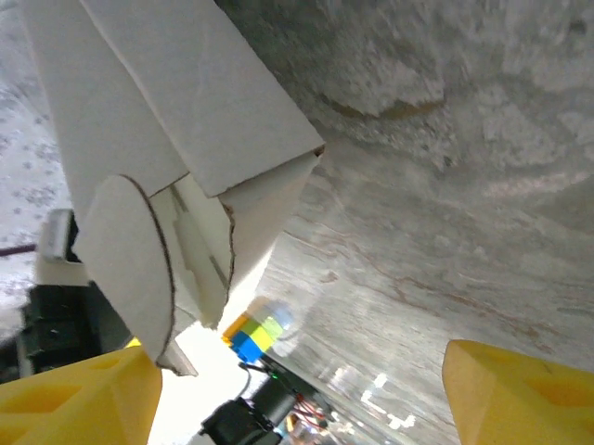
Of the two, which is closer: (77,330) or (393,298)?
(393,298)

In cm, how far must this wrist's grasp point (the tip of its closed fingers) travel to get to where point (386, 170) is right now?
6.0

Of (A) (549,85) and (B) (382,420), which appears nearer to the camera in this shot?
(A) (549,85)

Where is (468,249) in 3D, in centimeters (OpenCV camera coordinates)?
(5.1, 0.8, 10.9)

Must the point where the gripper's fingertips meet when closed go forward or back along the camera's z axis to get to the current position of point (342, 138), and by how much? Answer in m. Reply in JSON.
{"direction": "forward", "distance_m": 0.023}

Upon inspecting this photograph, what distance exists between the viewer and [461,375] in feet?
0.276

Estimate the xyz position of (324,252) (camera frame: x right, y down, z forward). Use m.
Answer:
(0.013, 0.015, 0.182)

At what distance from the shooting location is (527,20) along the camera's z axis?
6.2 cm

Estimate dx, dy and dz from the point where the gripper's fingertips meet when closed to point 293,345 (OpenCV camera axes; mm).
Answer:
(-6, 99, 304)

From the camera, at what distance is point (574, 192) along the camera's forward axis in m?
0.075

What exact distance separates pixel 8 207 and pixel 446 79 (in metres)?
0.809

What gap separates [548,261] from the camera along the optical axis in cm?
9.1

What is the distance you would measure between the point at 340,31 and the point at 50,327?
0.839 feet

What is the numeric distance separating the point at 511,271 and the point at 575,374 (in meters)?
0.035

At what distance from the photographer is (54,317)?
239 mm

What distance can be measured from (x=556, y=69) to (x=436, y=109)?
0.026m

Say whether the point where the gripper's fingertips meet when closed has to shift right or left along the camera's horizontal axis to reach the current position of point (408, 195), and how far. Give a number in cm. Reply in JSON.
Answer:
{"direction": "right", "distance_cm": 3.3}

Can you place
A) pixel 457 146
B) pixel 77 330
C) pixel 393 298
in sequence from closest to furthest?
pixel 457 146, pixel 393 298, pixel 77 330

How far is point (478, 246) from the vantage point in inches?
4.11

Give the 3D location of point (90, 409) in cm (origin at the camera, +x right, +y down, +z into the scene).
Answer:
(-3.8, 3.4, 6.5)

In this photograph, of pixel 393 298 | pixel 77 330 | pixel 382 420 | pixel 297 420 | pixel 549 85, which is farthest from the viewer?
pixel 297 420

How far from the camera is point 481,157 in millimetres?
85

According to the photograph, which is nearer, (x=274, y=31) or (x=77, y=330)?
(x=274, y=31)

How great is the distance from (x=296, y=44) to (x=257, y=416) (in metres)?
0.565

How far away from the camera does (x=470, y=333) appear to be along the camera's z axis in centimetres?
13.7

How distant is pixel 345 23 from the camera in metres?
0.088
